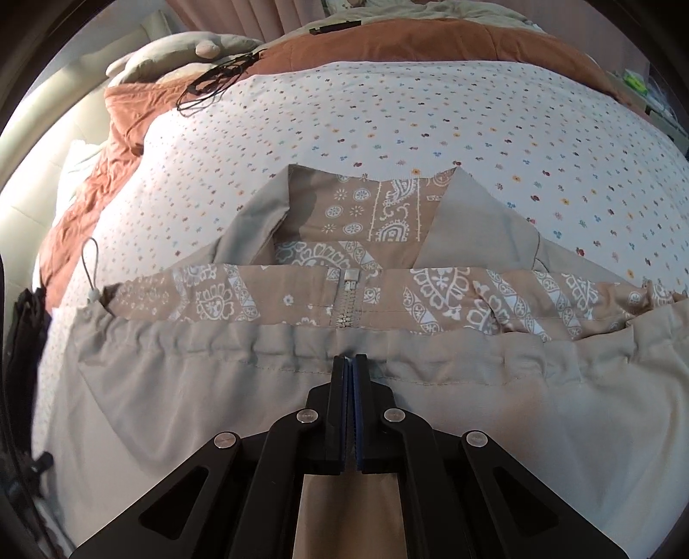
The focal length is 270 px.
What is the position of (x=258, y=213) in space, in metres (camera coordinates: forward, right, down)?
(0.172, -0.061, -0.057)

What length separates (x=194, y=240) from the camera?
20.6 cm

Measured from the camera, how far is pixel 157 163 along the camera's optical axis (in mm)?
371

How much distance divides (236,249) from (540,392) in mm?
189

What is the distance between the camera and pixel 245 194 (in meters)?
0.218

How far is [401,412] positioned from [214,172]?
30.9 centimetres

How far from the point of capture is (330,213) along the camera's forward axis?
6.75 inches

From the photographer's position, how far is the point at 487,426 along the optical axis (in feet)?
0.290

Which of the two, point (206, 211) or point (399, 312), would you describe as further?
point (206, 211)

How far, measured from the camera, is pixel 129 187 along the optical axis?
1.244 feet

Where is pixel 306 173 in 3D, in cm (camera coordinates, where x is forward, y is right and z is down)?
(18.4, -3.0, -9.2)

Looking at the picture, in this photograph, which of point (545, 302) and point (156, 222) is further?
point (156, 222)

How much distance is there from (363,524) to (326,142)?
28.2 cm

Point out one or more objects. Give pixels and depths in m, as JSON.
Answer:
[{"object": "jacket", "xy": [215, 413], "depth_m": 0.115}]

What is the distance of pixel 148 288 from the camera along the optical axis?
0.588ft

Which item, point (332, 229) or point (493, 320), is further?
point (332, 229)

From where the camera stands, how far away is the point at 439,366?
0.349ft

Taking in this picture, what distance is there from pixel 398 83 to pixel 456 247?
0.268 m
